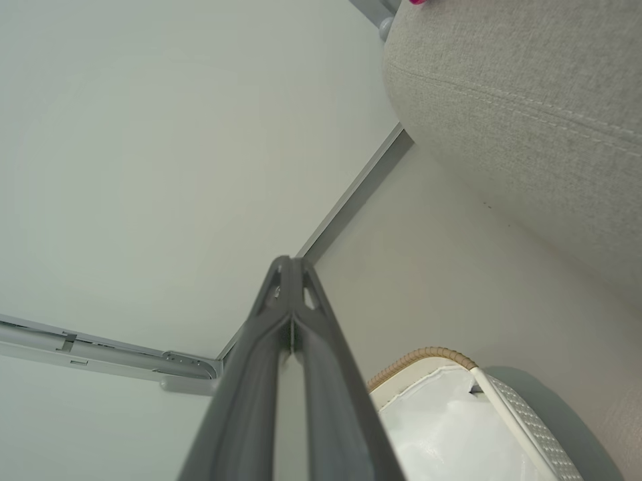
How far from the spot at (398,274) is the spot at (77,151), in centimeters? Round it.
roughly 64 centimeters
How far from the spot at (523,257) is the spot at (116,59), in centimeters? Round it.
roughly 69 centimeters
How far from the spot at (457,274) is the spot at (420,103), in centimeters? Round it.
roughly 32 centimeters
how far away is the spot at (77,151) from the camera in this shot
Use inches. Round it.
roughly 21 inches
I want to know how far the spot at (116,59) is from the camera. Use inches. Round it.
roughly 19 inches
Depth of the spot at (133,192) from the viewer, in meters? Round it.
roughly 0.62 meters
